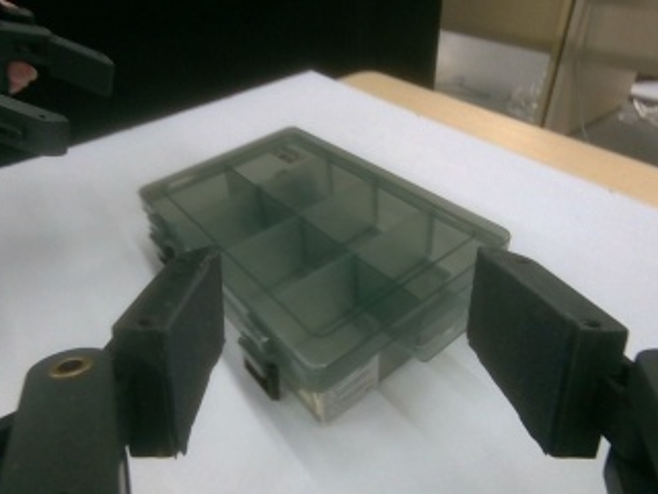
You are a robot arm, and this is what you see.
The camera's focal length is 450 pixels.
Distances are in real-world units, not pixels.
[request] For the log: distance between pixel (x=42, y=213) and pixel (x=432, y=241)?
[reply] 0.314 m.
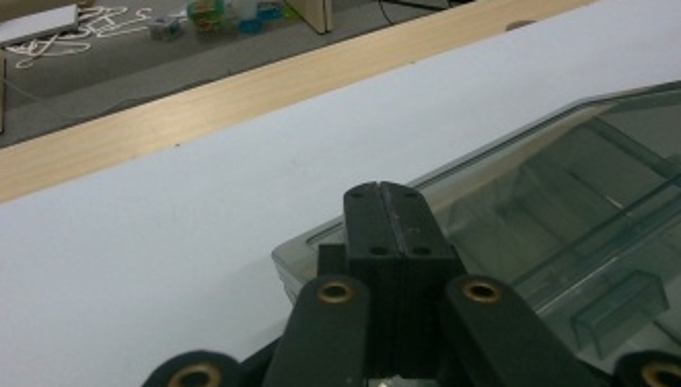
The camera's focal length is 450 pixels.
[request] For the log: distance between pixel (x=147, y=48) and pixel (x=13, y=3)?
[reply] 0.528 m.
